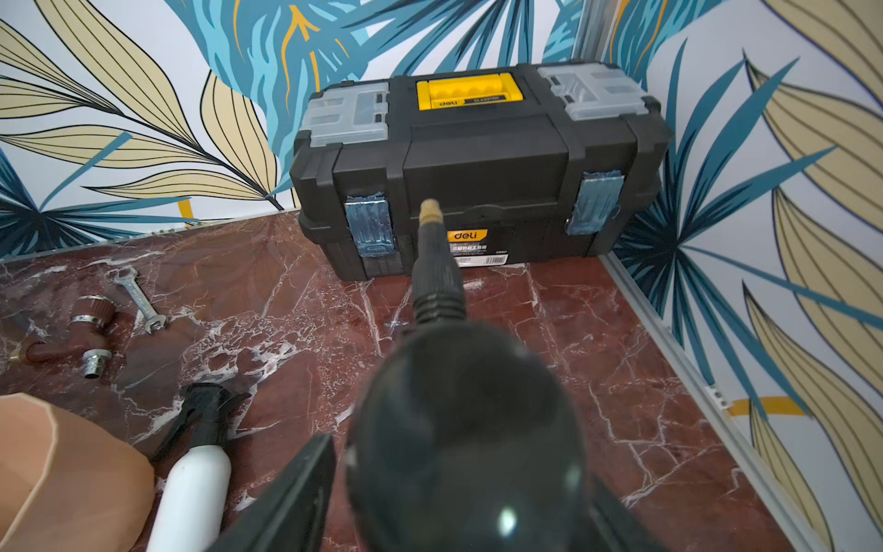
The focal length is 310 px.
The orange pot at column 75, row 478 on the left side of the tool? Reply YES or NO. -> YES
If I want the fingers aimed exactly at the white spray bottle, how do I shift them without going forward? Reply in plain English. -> The alignment correction needed for the white spray bottle in the gripper's own frame is 8 in left and 7 in down.
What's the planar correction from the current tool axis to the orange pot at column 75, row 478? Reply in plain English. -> The alignment correction needed for the orange pot at column 75, row 478 in the gripper's own frame is 10 in left and 5 in down.
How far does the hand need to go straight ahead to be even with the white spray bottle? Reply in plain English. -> Along the gripper's pointing direction, the white spray bottle lies ahead of the fingertips by 4 in.
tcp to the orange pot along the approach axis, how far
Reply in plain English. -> Only counting the approach direction, the orange pot is forward of the fingertip plane by 3 in.
